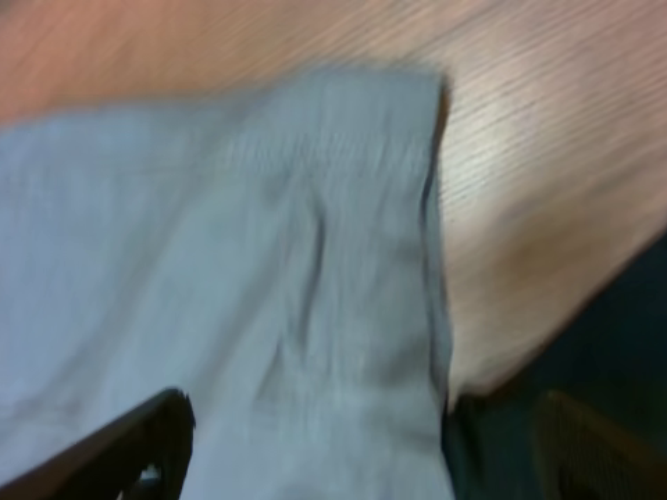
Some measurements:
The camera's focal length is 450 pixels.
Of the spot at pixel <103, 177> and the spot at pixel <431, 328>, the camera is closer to the spot at pixel <431, 328>.
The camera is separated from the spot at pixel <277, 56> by 9.4 inches.
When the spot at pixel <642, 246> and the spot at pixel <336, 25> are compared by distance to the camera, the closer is the spot at pixel <642, 246>.
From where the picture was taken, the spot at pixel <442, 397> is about 9.0 inches away.
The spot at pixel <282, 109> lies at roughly 9.5 inches from the camera.
